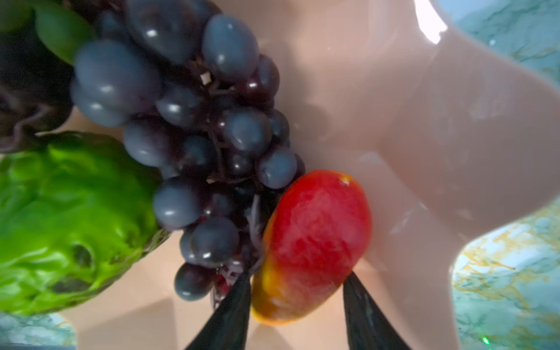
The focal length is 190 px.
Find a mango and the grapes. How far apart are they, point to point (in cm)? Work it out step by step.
Mango: pixel (312, 242), depth: about 7.3 cm
Grapes: pixel (197, 121), depth: about 7.1 cm
Difference across the image: about 6.0 cm
Depth difference = 7.3 - 7.1 = 0.2 cm
Straight-line distance = sqrt(difference across the image^2 + depth difference^2) = sqrt(6.0^2 + 0.2^2) = 6.0 cm
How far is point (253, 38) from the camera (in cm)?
6.3
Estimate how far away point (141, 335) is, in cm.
12.5
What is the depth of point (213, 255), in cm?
7.7
